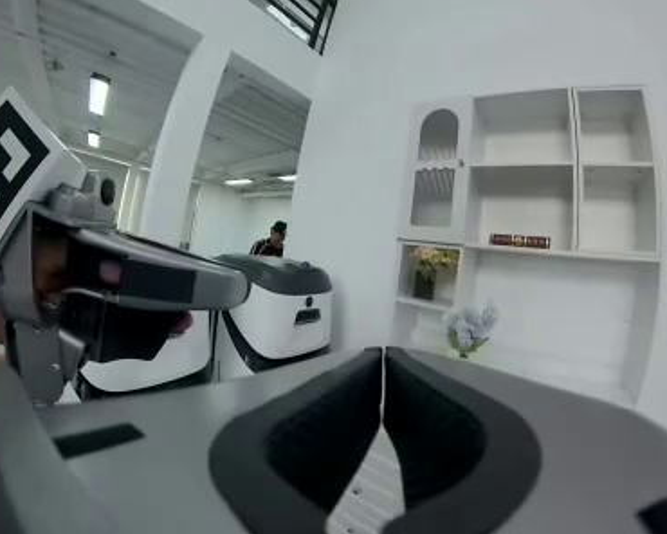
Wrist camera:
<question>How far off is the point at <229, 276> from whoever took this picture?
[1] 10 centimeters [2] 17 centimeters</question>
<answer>2</answer>
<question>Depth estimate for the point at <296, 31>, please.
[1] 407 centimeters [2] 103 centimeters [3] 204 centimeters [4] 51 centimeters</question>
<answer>3</answer>
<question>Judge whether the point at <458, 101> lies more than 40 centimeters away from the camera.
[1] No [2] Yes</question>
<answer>2</answer>
